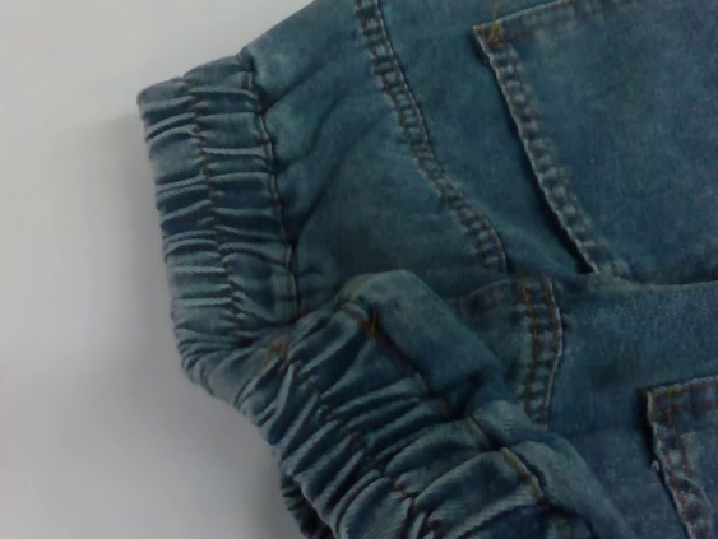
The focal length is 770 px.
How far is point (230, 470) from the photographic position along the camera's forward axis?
0.809 feet

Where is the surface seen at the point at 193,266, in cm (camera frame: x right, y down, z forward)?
(-5.6, -0.1, 25.9)

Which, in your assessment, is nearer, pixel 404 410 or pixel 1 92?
pixel 404 410

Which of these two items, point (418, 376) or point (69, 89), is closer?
point (418, 376)

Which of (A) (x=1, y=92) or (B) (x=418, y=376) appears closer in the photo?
(B) (x=418, y=376)

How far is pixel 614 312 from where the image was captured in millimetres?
252

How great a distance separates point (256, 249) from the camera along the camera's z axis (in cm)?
26.0

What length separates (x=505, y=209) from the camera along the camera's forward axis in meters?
0.271

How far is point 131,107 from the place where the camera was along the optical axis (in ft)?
0.957

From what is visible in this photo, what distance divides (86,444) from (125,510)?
0.025 meters

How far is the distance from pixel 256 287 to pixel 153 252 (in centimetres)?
4.3

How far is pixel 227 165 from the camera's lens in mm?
266

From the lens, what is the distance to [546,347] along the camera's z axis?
0.245m

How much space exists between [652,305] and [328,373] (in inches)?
4.27

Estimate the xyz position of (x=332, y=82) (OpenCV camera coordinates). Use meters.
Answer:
(-0.010, -0.067, 0.277)

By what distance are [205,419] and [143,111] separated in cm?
10.7

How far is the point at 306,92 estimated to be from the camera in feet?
0.898
